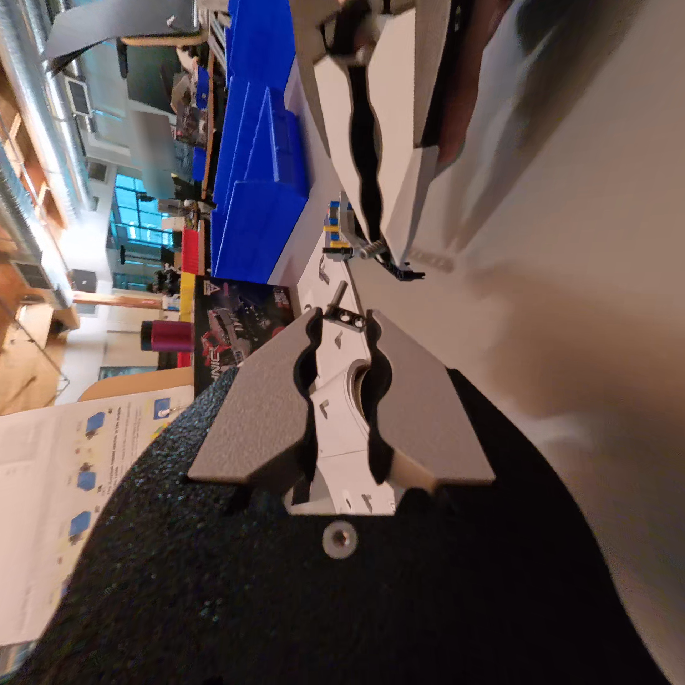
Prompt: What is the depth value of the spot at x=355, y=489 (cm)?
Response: The spot at x=355, y=489 sits about 27.3 centimetres away.

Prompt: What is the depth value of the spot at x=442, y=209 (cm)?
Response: The spot at x=442, y=209 sits about 20.2 centimetres away.

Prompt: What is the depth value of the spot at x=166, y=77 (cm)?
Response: The spot at x=166, y=77 sits about 402.5 centimetres away.

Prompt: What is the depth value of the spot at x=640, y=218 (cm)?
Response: The spot at x=640, y=218 sits about 11.5 centimetres away.

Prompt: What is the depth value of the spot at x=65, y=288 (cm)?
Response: The spot at x=65, y=288 sits about 488.5 centimetres away.

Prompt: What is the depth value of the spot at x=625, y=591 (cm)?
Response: The spot at x=625, y=591 sits about 11.4 centimetres away.

